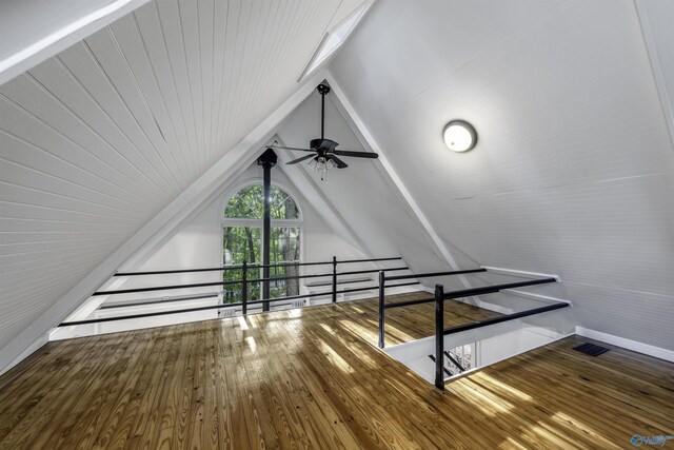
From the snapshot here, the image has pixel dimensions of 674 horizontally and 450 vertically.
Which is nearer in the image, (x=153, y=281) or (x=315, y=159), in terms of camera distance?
(x=315, y=159)

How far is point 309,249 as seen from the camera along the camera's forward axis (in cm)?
664

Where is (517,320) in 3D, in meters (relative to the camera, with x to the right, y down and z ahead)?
(2.36, 1.25, 3.43)

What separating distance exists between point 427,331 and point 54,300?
366 cm

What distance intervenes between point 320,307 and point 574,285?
3.00 metres

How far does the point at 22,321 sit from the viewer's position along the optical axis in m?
1.90

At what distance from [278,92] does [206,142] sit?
0.78 meters

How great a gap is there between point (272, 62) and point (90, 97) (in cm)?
117

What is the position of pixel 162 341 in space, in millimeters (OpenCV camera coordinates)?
(-1825, 1224, 2746)

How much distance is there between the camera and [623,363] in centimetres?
237

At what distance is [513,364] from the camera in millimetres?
2359

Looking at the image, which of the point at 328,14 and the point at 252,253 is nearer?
the point at 328,14

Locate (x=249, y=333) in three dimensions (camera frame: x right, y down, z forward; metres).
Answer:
(-0.99, 1.22, 2.95)

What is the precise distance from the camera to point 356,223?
5.33m

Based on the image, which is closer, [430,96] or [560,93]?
[560,93]

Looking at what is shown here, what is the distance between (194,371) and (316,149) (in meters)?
2.30

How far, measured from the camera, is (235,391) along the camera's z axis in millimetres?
1906

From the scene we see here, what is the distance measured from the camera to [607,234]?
6.67 feet

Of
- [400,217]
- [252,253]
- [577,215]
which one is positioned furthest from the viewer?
[252,253]

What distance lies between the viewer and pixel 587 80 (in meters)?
1.51

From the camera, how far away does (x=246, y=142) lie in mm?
3072

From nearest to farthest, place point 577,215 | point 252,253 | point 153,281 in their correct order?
1. point 577,215
2. point 153,281
3. point 252,253

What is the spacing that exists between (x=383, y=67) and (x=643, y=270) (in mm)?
2674
